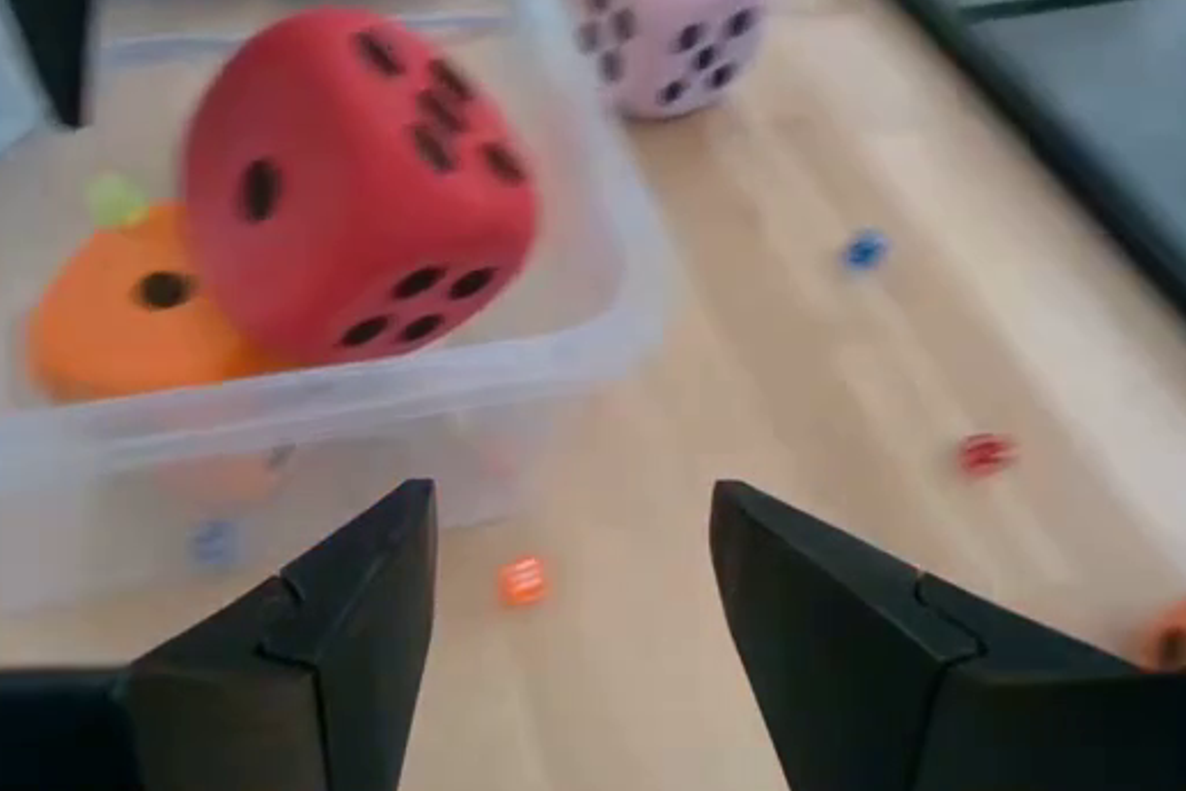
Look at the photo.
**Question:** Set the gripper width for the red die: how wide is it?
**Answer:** Roughly 10.3 centimetres

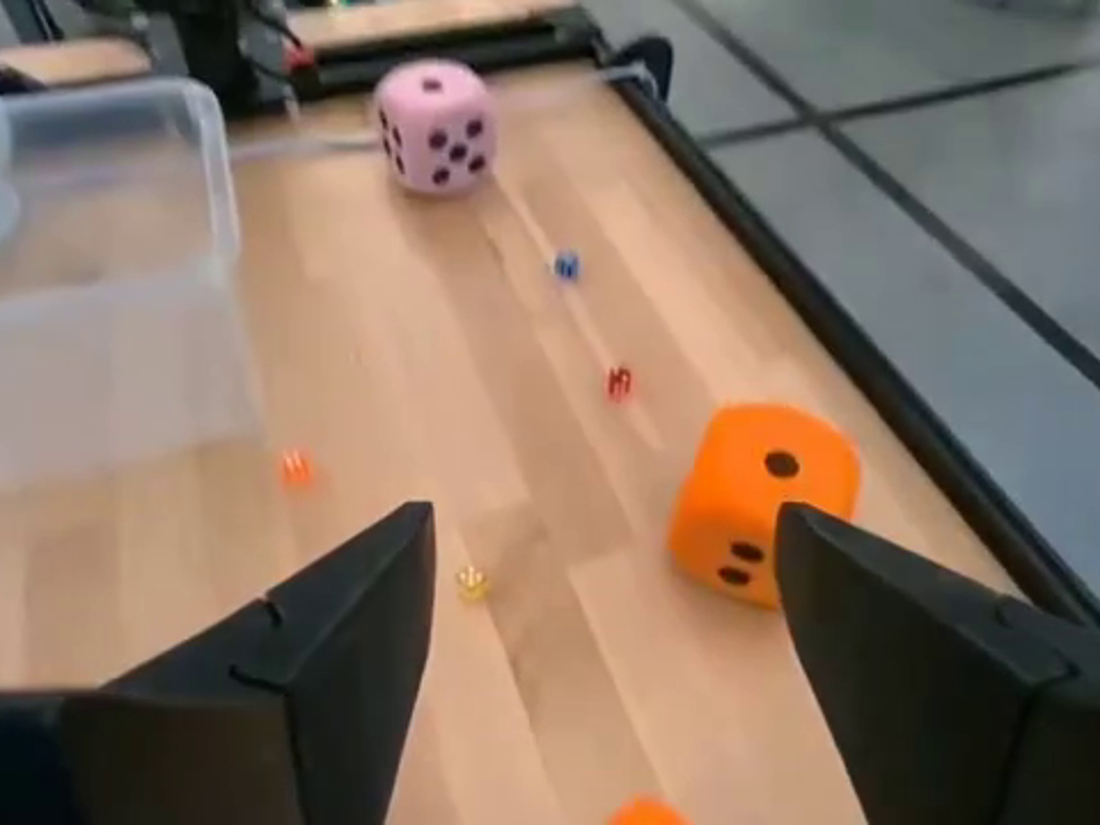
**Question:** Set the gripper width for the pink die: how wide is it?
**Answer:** Roughly 9.3 centimetres

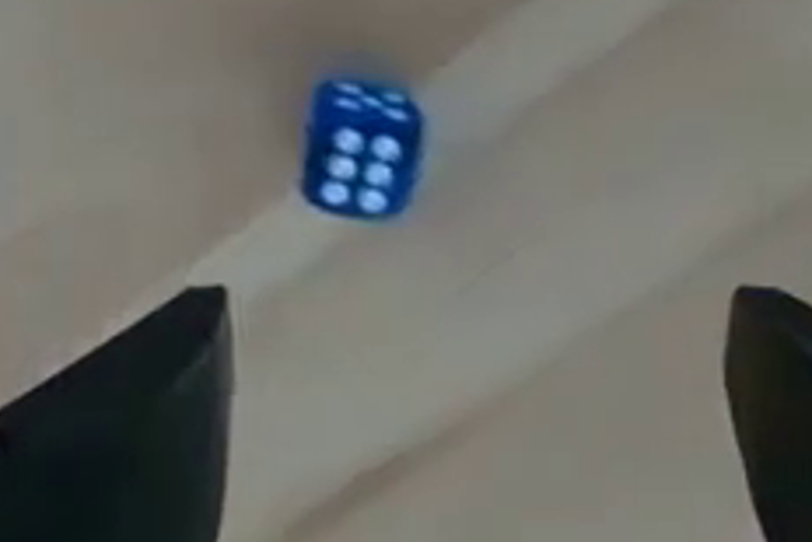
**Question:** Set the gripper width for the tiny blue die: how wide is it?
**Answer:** Roughly 1.4 centimetres

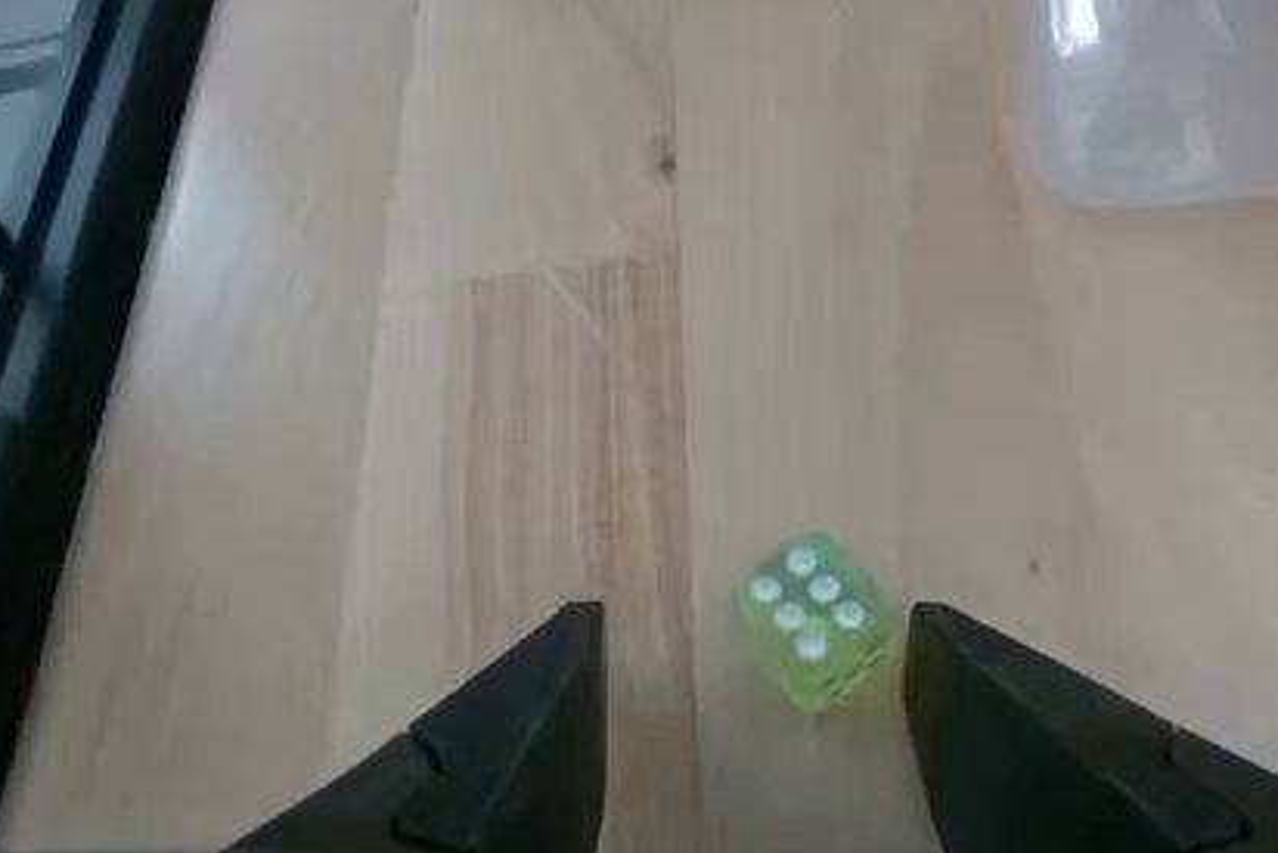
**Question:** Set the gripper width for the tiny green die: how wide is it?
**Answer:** Roughly 1.5 centimetres

